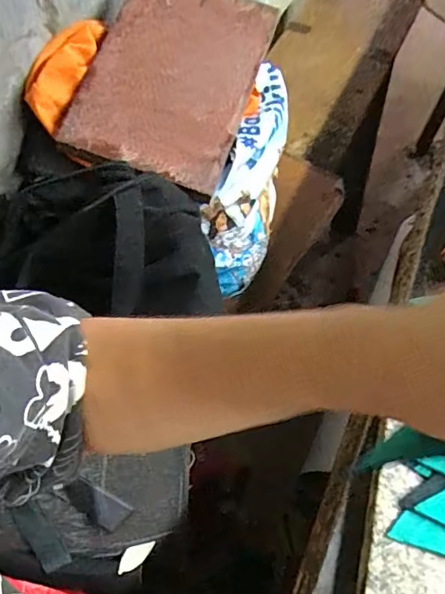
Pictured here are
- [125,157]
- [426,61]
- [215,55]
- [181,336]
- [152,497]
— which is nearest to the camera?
[181,336]

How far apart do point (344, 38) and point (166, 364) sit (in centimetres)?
117.4

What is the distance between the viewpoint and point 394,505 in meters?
0.328

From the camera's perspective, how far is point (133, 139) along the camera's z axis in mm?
570

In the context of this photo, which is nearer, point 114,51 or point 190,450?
point 190,450

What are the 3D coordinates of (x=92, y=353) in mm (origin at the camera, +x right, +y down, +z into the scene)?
(-76, 33, 292)

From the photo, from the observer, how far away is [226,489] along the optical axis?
0.994 m

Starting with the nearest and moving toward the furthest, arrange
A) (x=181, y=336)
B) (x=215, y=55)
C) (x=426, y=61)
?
(x=181, y=336) → (x=215, y=55) → (x=426, y=61)

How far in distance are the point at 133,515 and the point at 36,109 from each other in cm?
45.3

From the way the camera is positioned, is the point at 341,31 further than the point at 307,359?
Yes

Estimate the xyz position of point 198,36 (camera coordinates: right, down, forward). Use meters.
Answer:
(-0.030, -0.299, 0.629)

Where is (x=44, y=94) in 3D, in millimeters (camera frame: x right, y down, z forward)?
(-199, -222, 583)

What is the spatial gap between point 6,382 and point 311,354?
0.484ft

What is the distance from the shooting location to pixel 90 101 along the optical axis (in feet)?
1.903

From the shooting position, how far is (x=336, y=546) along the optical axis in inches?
12.86

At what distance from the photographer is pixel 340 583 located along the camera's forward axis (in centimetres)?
31.2

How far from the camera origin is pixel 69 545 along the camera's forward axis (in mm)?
455

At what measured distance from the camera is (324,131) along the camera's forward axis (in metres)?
1.016

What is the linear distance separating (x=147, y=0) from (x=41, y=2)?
12.3cm

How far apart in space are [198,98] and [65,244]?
226mm

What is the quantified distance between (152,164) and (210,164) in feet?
0.208

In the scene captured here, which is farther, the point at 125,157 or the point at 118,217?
the point at 125,157

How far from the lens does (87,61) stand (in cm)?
61.3
